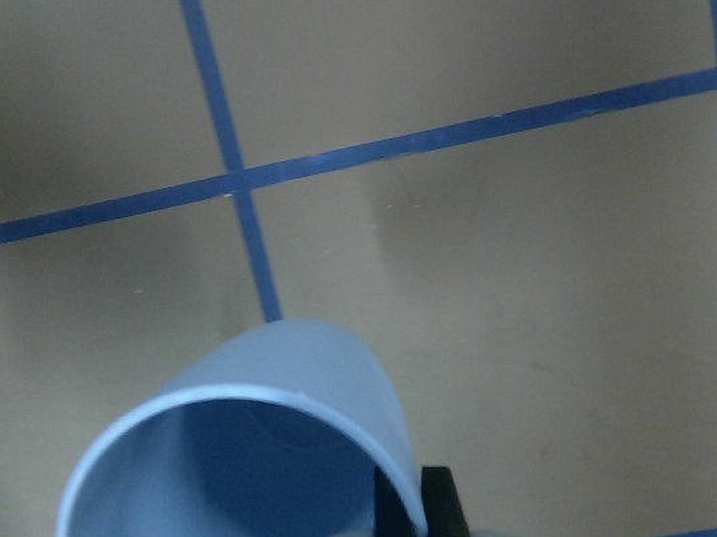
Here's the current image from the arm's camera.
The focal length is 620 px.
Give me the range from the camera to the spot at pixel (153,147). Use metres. ~0.309 m
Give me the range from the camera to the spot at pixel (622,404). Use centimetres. ~31.9 cm
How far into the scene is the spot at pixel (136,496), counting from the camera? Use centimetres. ~17.9 cm
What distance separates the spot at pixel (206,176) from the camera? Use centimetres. ~31.0 cm
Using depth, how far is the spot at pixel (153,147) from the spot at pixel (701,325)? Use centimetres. ~28.5 cm
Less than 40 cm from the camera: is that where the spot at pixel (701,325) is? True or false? True
